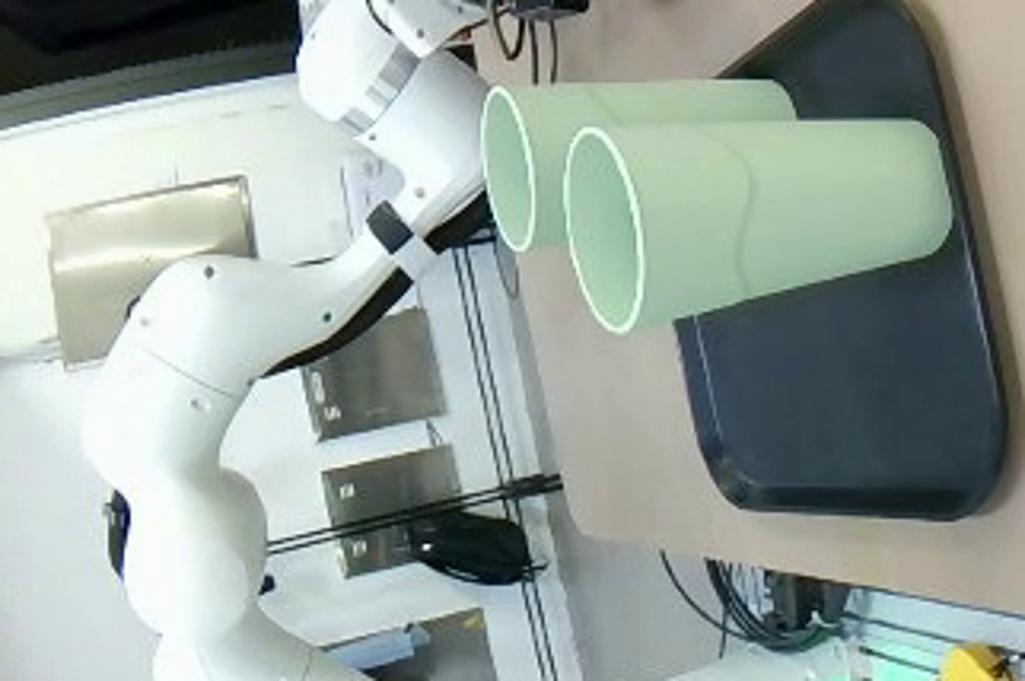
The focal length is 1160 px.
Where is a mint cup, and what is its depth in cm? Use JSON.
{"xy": [692, 214], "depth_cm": 43.8}
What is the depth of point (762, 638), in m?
1.055
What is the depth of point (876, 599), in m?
0.936
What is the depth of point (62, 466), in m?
3.898
